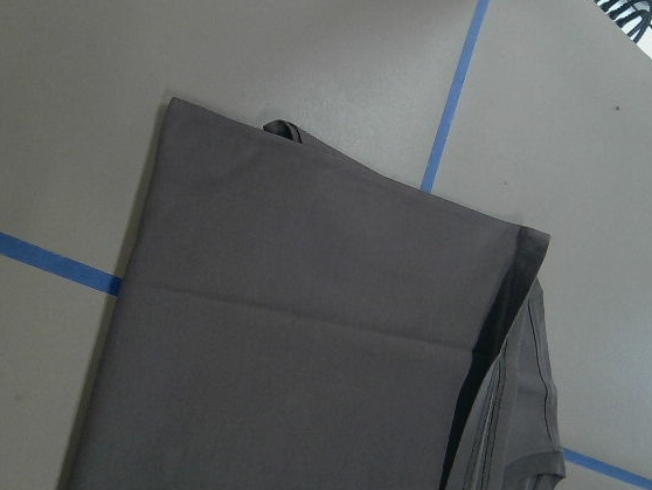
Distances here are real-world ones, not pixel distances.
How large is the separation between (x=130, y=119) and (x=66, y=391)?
0.491 feet

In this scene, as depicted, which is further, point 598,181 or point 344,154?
point 598,181

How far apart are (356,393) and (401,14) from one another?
274 millimetres

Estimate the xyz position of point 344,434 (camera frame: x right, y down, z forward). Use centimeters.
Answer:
(1.2, 12.5, 35.6)

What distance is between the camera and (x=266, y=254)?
338 millimetres

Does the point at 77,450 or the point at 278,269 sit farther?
the point at 278,269

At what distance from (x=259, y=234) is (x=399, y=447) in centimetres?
17.9

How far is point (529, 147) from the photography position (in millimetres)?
470

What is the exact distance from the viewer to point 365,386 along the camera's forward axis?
1.205ft

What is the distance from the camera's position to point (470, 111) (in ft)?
1.429

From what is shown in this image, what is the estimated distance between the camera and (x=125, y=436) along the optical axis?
0.946 feet

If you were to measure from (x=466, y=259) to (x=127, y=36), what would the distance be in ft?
0.925

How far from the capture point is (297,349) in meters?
0.343

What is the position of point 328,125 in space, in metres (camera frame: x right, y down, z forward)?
(0.002, -0.080, 0.368)

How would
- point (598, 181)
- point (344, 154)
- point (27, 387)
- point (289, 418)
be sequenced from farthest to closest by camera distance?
point (598, 181) > point (344, 154) > point (289, 418) > point (27, 387)

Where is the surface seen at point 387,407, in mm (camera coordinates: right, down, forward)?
(43, 113, 375)

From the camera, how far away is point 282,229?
0.345m

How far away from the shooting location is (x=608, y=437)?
1.648ft

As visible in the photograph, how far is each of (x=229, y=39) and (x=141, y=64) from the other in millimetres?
58

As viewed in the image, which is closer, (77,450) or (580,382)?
(77,450)

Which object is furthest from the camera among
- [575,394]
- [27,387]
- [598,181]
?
[598,181]

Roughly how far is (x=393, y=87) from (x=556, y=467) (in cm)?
34.4

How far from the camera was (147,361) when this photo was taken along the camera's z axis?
297 millimetres
